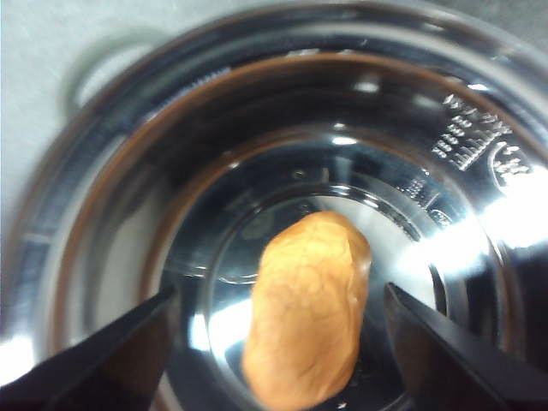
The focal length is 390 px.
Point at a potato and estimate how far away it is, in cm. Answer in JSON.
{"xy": [309, 294], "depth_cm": 15.3}
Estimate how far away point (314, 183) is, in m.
0.230
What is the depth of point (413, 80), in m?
0.157
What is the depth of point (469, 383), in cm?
7.8
